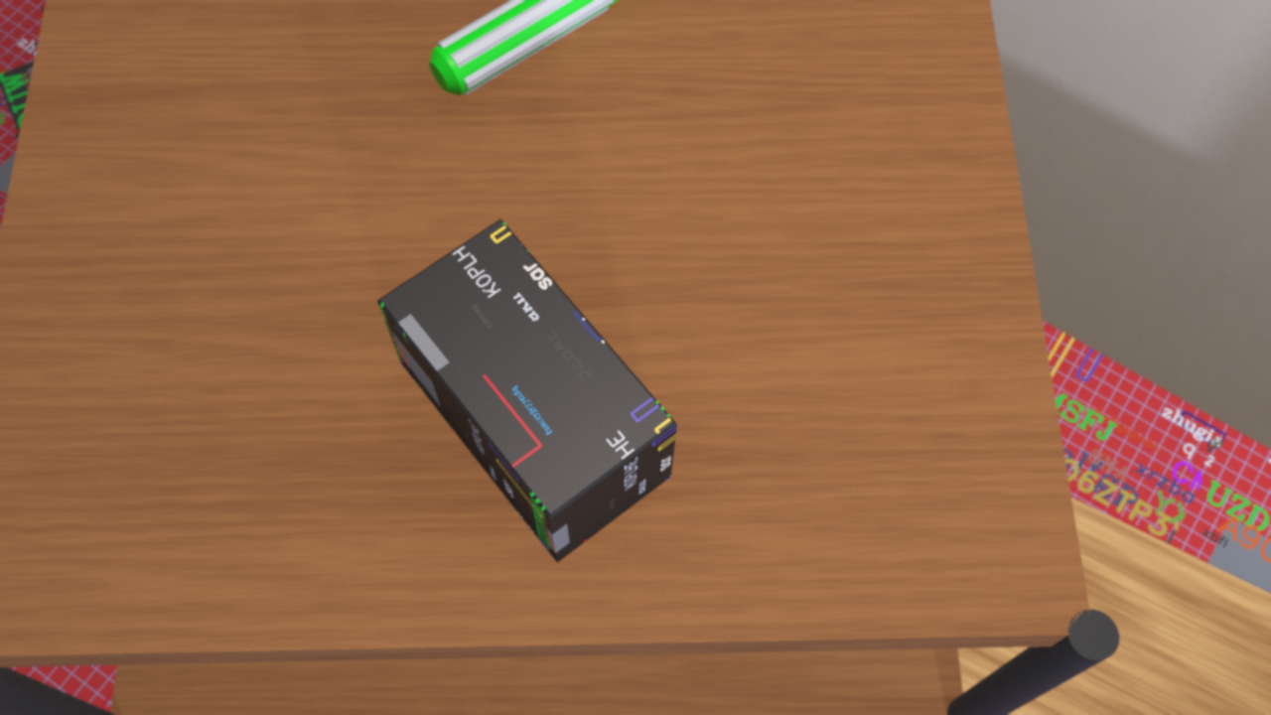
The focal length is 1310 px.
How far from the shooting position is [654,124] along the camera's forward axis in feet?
1.367

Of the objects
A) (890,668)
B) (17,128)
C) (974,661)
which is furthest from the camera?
(17,128)

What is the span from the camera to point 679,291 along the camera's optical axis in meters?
0.393

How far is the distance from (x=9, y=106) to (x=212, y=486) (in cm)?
48.4

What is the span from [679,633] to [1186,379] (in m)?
1.010

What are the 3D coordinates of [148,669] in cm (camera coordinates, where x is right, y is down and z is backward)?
(-18.1, 11.6, -48.6)

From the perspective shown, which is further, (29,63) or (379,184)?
(29,63)

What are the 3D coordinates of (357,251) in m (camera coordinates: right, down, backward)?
(-0.084, -0.032, -0.397)

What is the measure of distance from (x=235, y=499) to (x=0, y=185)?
48.3 cm

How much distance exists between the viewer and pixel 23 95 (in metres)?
0.750

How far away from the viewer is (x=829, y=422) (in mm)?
376

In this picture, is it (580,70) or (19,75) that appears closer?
(580,70)

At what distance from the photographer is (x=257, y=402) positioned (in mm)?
377

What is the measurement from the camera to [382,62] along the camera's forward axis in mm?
425

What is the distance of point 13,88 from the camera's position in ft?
2.467

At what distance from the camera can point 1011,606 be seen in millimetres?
355

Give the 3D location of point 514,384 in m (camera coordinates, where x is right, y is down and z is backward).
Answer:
(-0.031, 0.007, -0.333)

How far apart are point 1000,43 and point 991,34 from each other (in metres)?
0.622

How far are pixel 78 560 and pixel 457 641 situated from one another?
10.7cm

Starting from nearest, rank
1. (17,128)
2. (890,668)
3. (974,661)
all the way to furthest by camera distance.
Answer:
(890,668) < (974,661) < (17,128)

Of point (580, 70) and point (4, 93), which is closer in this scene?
point (580, 70)

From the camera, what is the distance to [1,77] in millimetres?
755

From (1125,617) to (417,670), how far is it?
37.0 centimetres
